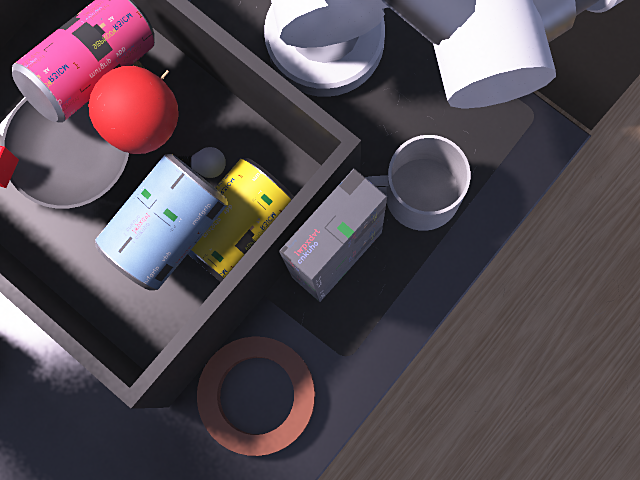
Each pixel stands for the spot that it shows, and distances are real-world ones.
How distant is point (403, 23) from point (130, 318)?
42.0 cm

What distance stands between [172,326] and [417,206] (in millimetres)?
278

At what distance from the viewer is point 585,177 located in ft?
6.481

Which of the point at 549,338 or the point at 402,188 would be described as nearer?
the point at 402,188

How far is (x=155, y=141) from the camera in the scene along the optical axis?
88.4cm

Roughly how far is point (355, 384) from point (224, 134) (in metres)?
0.292

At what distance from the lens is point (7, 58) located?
1.062m

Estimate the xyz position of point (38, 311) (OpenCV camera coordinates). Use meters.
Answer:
(-0.240, 0.061, 0.848)

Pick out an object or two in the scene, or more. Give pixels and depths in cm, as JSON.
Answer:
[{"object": "box", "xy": [335, 235], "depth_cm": 83.5}, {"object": "mug", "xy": [425, 182], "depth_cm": 102.3}]

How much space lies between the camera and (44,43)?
2.916ft

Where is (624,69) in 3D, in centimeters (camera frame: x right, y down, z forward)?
(51.1, -28.6, 167.2)

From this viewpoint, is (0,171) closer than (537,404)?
Yes

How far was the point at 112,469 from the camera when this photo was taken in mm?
992

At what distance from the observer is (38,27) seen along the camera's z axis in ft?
3.499

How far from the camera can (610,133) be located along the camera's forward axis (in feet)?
6.522

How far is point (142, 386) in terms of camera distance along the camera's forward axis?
834 millimetres

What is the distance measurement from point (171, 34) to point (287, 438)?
0.423 meters

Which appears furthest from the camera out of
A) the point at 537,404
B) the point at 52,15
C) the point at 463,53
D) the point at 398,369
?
the point at 537,404
